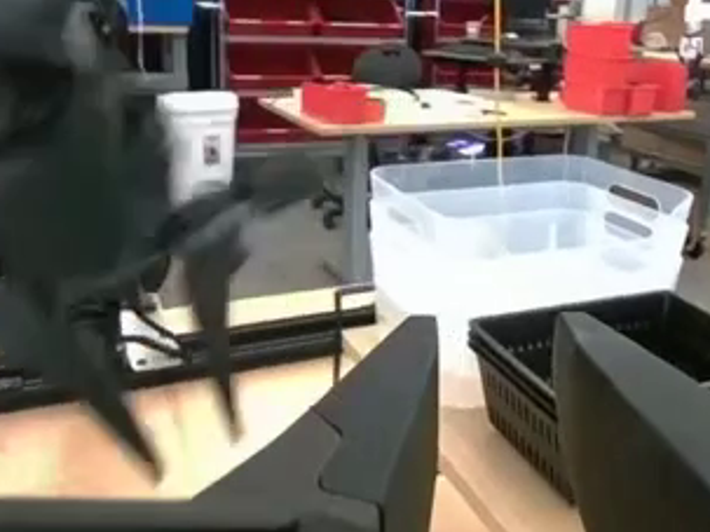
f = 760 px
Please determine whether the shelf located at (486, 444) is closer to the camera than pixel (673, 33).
Yes

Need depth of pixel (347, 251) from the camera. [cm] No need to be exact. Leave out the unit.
324

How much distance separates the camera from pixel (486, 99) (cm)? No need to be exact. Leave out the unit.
302

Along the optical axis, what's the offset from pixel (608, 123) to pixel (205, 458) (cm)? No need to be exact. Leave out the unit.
-220

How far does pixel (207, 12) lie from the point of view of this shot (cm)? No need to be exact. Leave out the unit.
408

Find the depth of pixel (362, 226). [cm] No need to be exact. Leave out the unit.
314

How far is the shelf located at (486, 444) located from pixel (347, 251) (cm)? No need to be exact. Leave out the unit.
281

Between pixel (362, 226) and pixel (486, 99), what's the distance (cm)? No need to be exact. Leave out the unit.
73

